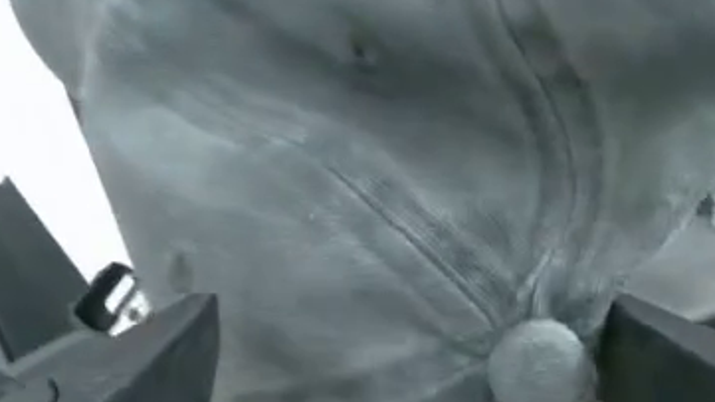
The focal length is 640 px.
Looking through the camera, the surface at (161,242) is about 119 millimetres away.
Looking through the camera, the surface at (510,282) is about 109 millimetres away.
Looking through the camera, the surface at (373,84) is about 109 millimetres away.
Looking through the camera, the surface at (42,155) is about 2757 millimetres away.
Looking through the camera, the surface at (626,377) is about 95 millimetres away.
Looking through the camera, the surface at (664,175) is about 109 millimetres away.
